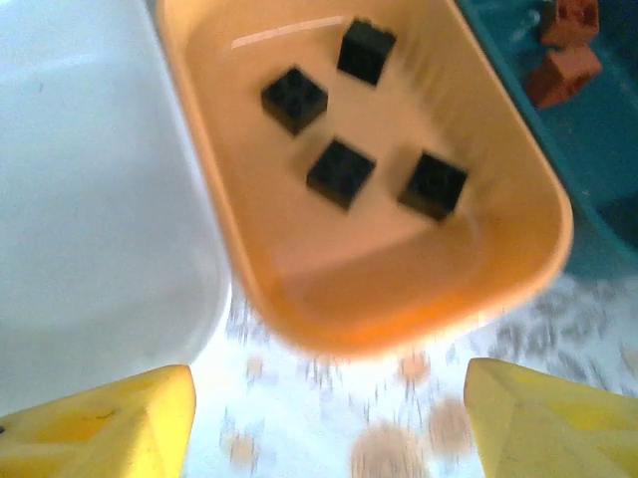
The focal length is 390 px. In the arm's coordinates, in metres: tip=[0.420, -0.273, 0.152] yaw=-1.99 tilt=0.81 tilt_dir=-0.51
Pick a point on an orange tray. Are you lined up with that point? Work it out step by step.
Orange tray: pixel (518, 250)
Spot straight below the gripper: (308, 382)
Offset right in the image ≈ 0.112 m
Offset up in the image ≈ 0.065 m
Image right, in the arm's axes = (cos(yaw), sin(yaw)) = (cos(-1.99), sin(-1.99)) = (-0.407, -0.913)
Image up, in the arm's axes = (-sin(yaw), cos(yaw)) = (0.913, -0.407)
Move = offset right × image right + offset up × image up = 0.112 × (-0.407, -0.913) + 0.065 × (0.913, -0.407) = (0.014, -0.129) m
Target = tip + move = (0.420, -0.273) + (0.014, -0.129) = (0.434, -0.402) m
Distance to move = √(0.014² + (-0.129)²) = 0.130 m
Lined up (within 0.02 m)? 0.130 ≥ 0.02, so no
